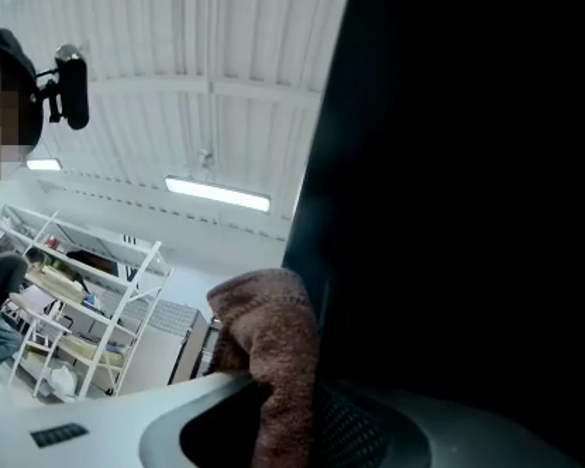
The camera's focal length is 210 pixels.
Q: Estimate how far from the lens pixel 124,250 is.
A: 2.13 metres
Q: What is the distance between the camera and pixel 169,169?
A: 2.45 metres
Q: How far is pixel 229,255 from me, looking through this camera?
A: 2.95 metres
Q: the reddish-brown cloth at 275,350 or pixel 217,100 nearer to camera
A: The reddish-brown cloth at 275,350
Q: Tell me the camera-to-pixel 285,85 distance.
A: 1.61 metres
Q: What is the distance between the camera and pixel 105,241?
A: 2.09 metres
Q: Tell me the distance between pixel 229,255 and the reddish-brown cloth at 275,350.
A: 3.01 metres
